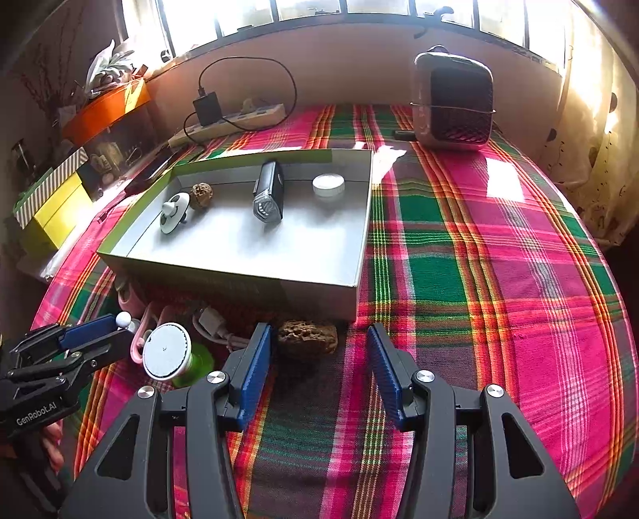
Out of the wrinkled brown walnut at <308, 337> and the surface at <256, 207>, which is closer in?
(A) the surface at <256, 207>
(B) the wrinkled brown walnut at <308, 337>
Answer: B
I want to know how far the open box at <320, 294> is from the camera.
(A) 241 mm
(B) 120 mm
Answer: B
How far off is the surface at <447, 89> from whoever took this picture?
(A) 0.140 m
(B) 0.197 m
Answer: B
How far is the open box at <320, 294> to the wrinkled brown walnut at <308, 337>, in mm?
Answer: 22 mm
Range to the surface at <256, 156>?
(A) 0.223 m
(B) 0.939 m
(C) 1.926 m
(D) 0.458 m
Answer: A
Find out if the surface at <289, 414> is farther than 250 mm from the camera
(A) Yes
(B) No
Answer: B
